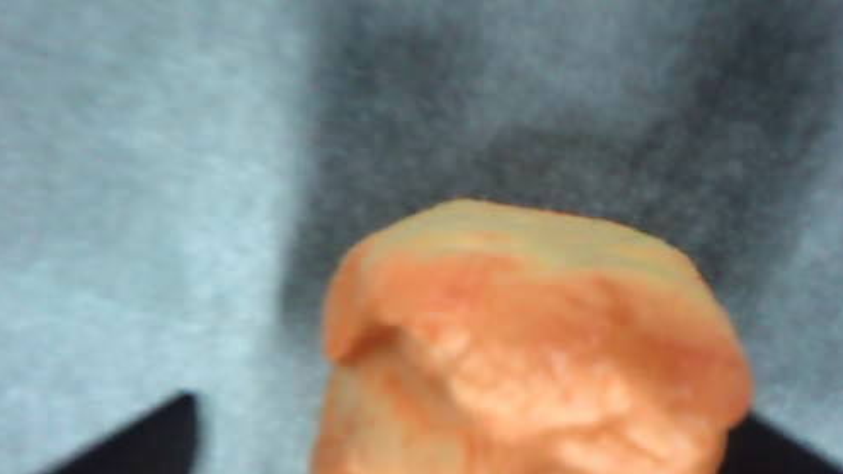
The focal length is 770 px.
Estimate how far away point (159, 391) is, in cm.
14.9
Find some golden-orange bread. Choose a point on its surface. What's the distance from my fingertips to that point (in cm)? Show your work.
Where the fingertips would meet: pixel (448, 412), depth ~ 12.3 cm
Golden-orange bread: pixel (540, 384), depth ~ 9.3 cm
Ahead = object depth - fingertip depth = 9.3 - 12.3 = -3.0 cm
Right of the fingertips ~ 1.1 cm
Down from the fingertips ~ -1.1 cm
Straight-line distance = sqrt(ahead**2 + right**2 + down**2) = sqrt((-3.0)**2 + 1.1**2 + (-1.1)**2) = 3.4 cm
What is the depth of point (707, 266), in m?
0.12
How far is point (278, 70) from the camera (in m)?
0.12
